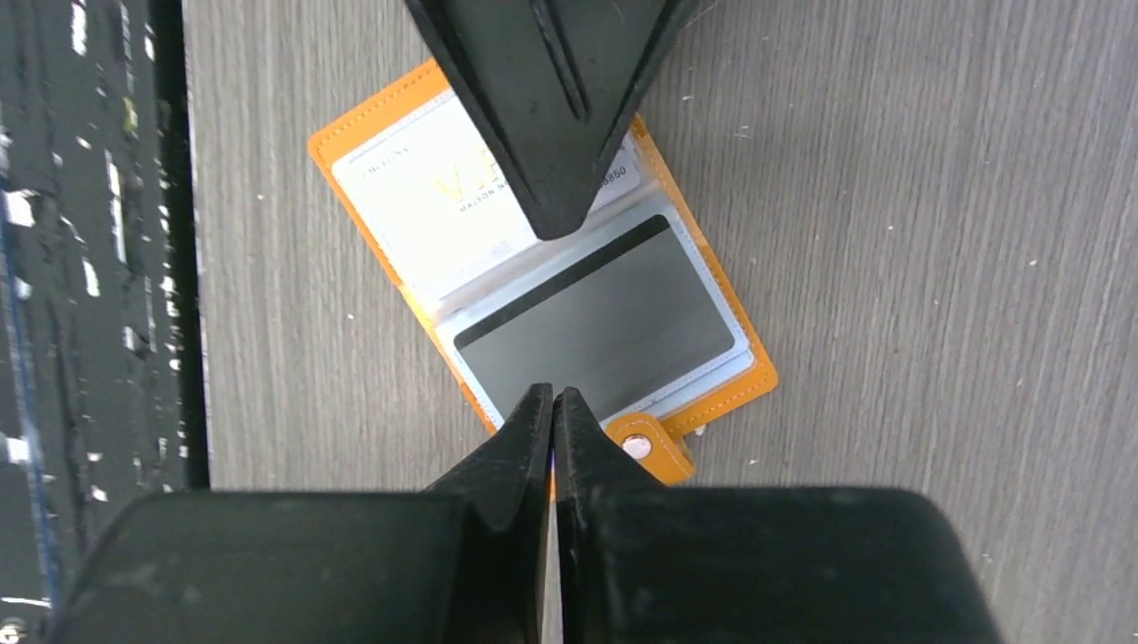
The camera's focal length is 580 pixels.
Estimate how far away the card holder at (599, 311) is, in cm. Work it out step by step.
True size ~ 15.5 cm
Edge pixels: (428, 63), (678, 452)
Size in pixels = sqrt((678 - 428)**2 + (452 - 63)**2) = 462 px
Depth = focal length * true size / size in pixels = 580 * 15.5 / 462 = 19.5 cm
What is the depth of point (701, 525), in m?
0.033
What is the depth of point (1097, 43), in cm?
19.1
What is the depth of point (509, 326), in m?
0.204
